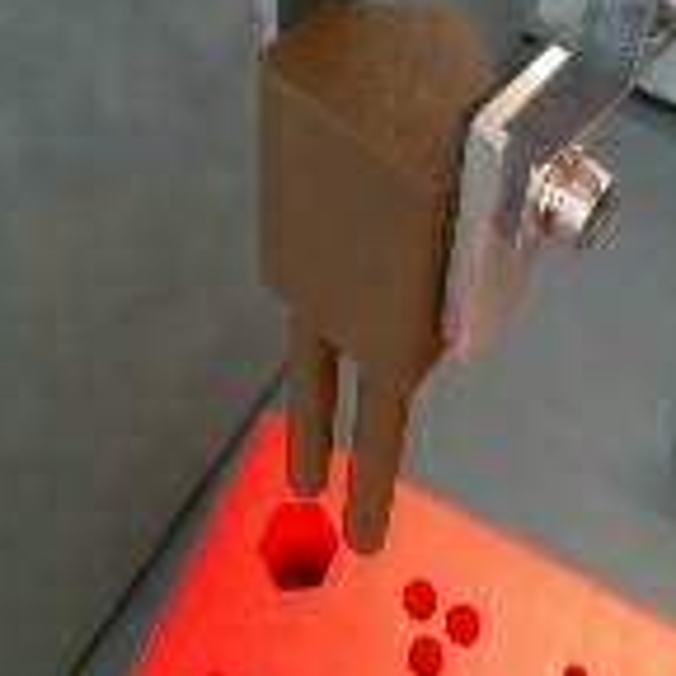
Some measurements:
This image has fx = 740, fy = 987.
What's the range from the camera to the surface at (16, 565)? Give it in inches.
13.2 in
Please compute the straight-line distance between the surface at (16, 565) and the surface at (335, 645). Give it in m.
0.150 m
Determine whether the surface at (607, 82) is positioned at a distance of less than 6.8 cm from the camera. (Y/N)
N
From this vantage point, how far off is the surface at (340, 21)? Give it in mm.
139 mm
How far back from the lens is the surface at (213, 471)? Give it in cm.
40.9 cm
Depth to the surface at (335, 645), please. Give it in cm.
31.1 cm
